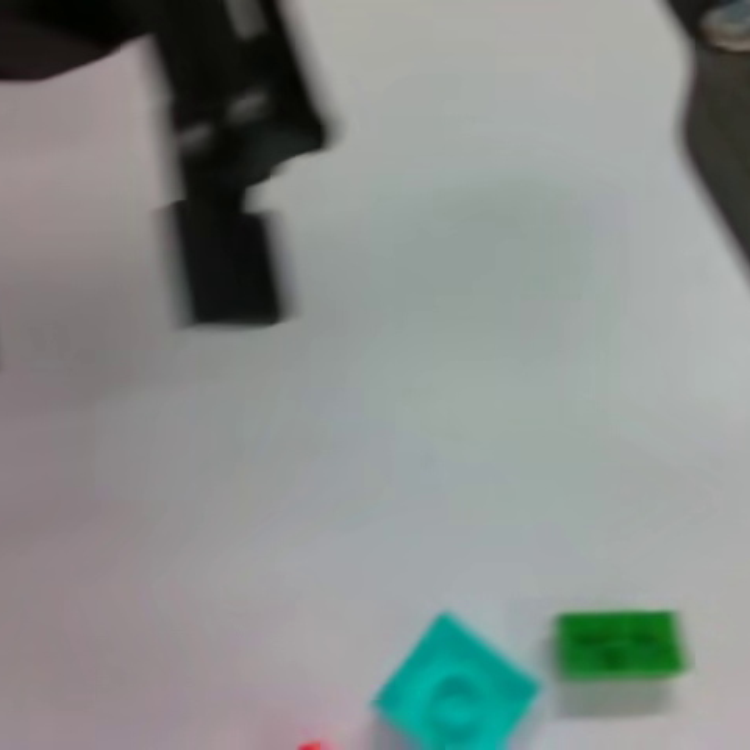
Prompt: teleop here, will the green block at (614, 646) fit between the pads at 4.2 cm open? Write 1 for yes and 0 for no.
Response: 1

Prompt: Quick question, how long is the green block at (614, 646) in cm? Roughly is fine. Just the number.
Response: 3

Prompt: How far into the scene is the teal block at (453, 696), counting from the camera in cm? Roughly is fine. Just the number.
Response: 25

